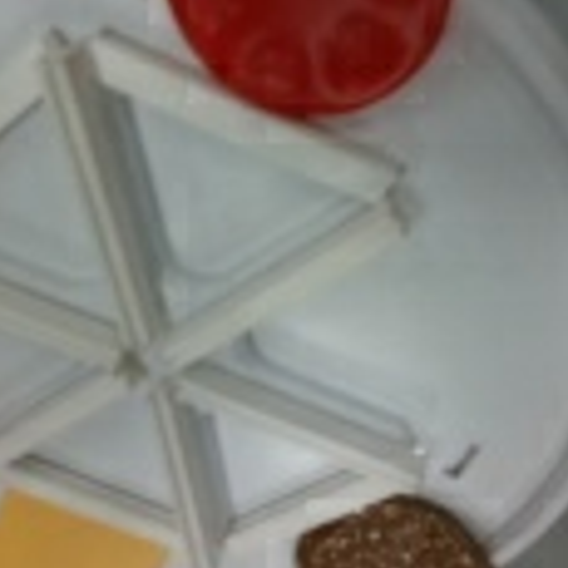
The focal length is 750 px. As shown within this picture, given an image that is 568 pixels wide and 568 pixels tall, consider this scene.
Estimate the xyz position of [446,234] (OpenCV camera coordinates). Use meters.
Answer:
(0.044, -0.013, 0.199)

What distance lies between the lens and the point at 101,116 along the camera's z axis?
19.6cm

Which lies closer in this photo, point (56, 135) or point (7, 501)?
point (56, 135)

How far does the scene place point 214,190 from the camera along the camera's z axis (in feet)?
0.672

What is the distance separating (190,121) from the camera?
0.192m

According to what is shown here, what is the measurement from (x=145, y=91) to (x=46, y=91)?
23 mm

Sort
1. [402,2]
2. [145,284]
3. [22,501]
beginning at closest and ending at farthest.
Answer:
[402,2] → [145,284] → [22,501]

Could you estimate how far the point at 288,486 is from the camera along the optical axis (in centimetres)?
25.7

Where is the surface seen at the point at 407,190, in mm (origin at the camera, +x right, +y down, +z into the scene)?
(32, -25, 195)

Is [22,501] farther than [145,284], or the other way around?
[22,501]

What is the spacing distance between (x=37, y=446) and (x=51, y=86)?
13.5 cm

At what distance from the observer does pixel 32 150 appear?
20.3 centimetres

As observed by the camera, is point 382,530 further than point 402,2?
Yes

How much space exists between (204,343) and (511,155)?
0.095m

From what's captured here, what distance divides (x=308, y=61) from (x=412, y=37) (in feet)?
0.080

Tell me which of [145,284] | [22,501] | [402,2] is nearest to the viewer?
[402,2]

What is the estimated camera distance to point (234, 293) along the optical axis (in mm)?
205

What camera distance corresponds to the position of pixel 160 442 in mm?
231

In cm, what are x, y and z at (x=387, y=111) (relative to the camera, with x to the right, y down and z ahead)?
(2.6, -4.3, 18.7)

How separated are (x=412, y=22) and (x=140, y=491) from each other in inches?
7.27

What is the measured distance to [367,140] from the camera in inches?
7.54

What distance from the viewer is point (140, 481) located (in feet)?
0.873

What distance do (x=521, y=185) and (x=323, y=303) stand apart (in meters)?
0.064
